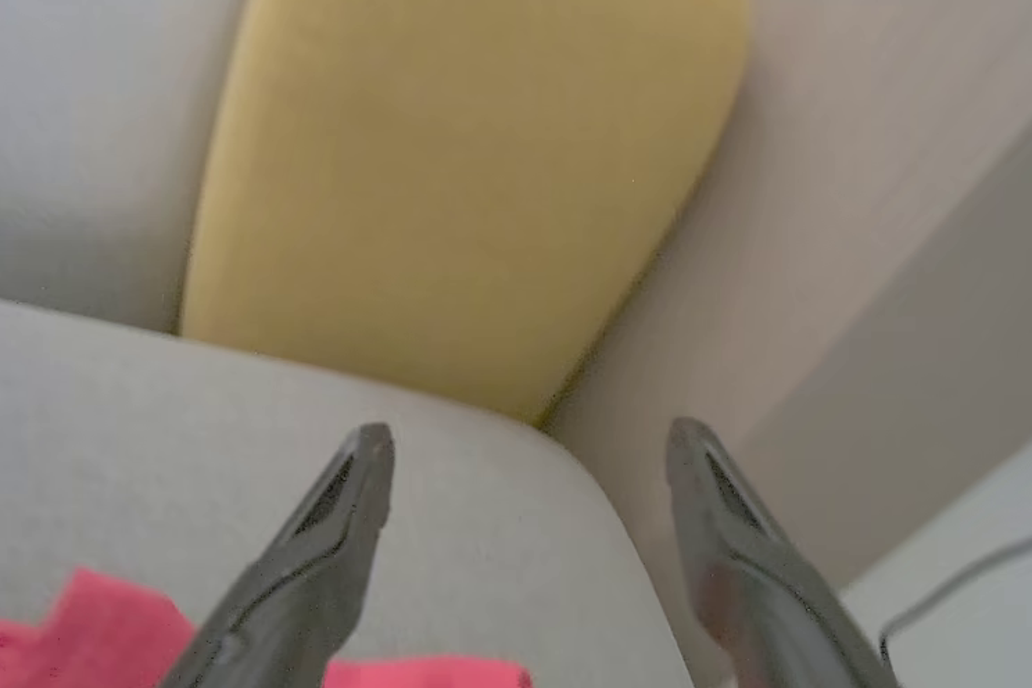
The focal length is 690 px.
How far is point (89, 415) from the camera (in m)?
0.305
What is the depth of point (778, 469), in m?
0.494
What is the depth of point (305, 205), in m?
0.447
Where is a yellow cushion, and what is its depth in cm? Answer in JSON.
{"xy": [494, 31], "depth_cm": 39.6}
